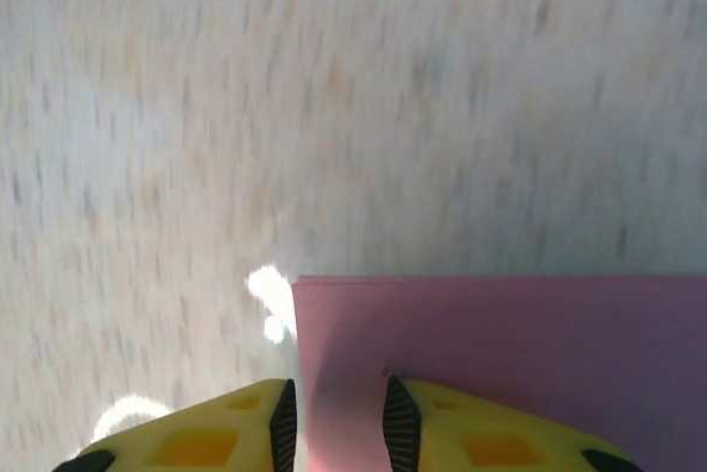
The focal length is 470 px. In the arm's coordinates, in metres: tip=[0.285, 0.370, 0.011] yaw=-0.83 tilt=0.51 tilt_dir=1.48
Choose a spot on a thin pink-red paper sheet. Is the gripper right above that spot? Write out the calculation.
Thin pink-red paper sheet: pixel (610, 356)
Going straight down, the gripper lands at: (352, 393)
Gap right in the image ≈ 0.047 m
Gap up in the image ≈ 0.014 m
Image right, in the arm's axes = (cos(yaw), sin(yaw)) = (cos(-0.83), sin(-0.83)) = (0.675, -0.738)
Image up, in the arm's axes = (-sin(yaw), cos(yaw)) = (0.738, 0.675)
Move = gap right × image right + gap up × image up = 0.047 × (0.675, -0.738) + 0.014 × (0.738, 0.675) = (0.042, -0.025) m
New position = tip + move = (0.285, 0.370) + (0.042, -0.025) = (0.327, 0.345) m
Length of the move = √(0.042² + (-0.025)²) = 0.049 m
Lined up (within 0.02 m)? 0.049 ≥ 0.02, so no
